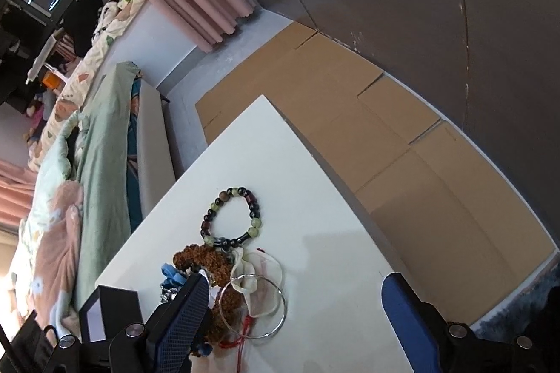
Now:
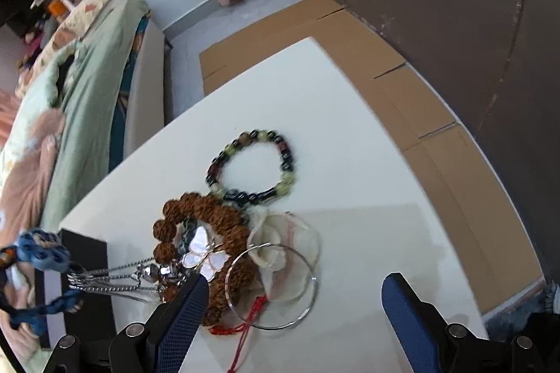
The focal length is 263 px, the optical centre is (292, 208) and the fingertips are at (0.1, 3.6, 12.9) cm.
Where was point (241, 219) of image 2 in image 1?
[228, 259]
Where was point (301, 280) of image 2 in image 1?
[273, 299]
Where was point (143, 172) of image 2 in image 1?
[157, 232]
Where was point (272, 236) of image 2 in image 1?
[249, 269]
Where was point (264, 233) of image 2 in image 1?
[244, 267]
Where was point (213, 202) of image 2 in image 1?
[206, 250]
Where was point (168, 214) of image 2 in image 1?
[177, 263]
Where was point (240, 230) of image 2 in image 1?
[225, 267]
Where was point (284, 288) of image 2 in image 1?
[263, 306]
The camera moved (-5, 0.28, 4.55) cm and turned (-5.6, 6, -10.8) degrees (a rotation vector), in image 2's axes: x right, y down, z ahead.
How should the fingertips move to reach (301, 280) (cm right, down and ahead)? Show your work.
In image 1: (273, 299)
Lens distortion: small
Without the rotation = (273, 299) rotated by (5.6, -6, 10.8) degrees = (232, 265)
Parallax in x = 232 − 301 = -69 px
Pixels from centre = 232 − 292 = -60 px
Depth = (focal length × move right − pixels from centre × move ahead) ÷ parallax = (263 × (-5) − (-60) × 4.55) ÷ (-69) = (-1315 − (-273)) ÷ (-69) = -1042 ÷ (-69) = 15.1 cm
Right of the camera = (x − centre x) × depth ÷ focal length = (301 − 292) × 15.1 ÷ 263 = 0.5 cm
Down from the camera = (y − centre y) × depth ÷ focal length = (280 − 208) × 15.1 ÷ 263 = 4.1 cm
Offset = (right, down, depth) − fingertips = (0.5, 4.1, 15.1) − (0.1, 3.6, 12.9) = (0.4, 0.5, 2.2) cm
Would the fingertips close on that exact spot? no
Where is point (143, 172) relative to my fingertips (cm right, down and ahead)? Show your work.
In image 1: (157, 232)
Lens distortion: large, but it has little effect on this depth
Without the rotation = (157, 232) rotated by (5.6, -6, 10.8) degrees = (120, 177)
Parallax in x = 120 − 143 = -23 px
Pixels from centre = 120 − 292 = -172 px
Depth = (focal length × move right − pixels from centre × move ahead) ÷ parallax = (263 × (-5) − (-172) × 4.55) ÷ (-23) = (-1315 − (-782.6)) ÷ (-23) = -532.4 ÷ (-23) = 23.1 cm
Right of the camera ≈ -14.9 cm
Down from the camera ≈ -3.6 cm
Offset = (right, down, depth) − fingertips = (-14.9, -3.6, 23.1) − (0.1, 3.6, 12.9) = (-15.0, -7.2, 10.2) cm
Would the fingertips close on that exact spot? no
